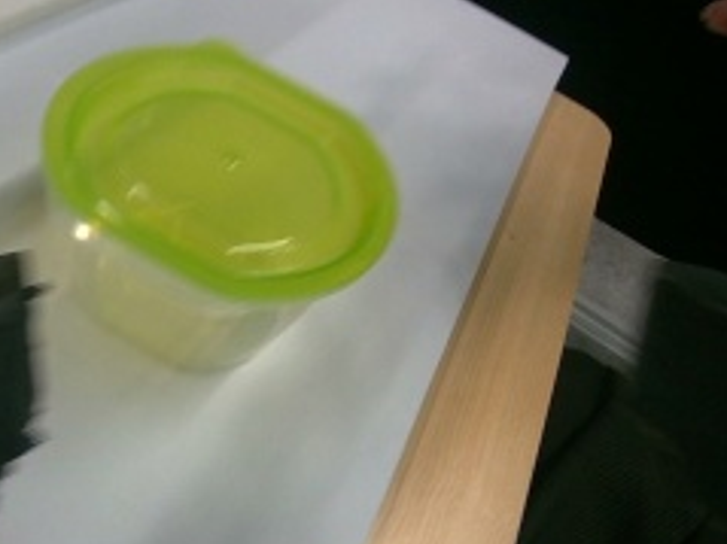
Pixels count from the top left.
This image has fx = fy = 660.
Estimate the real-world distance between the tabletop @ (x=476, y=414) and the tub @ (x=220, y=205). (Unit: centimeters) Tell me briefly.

Straight line: 14.7 cm.

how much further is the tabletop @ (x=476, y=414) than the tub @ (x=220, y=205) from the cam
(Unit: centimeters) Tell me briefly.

It's 9.6 cm deeper.

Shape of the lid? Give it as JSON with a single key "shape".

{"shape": "rounded oval"}

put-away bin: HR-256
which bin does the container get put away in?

HR-256

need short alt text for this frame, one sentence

A clear plastic container with a green lid sits on white paper near a table's wooden edge.

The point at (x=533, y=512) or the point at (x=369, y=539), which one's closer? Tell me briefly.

I'd say the point at (x=369, y=539).

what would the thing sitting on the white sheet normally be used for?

storing food or small items

